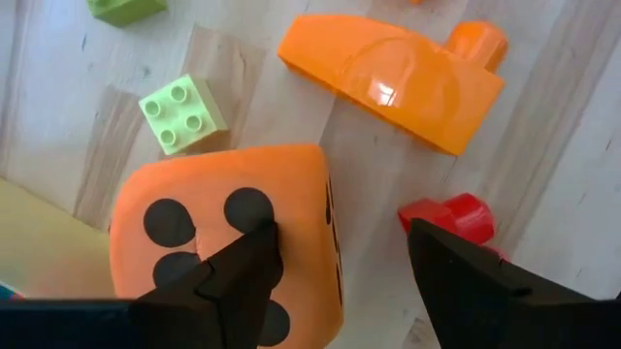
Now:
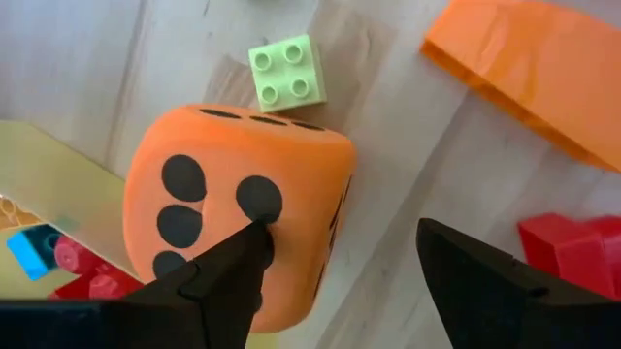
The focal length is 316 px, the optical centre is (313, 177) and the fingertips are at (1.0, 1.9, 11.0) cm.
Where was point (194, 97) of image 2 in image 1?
[83, 130]
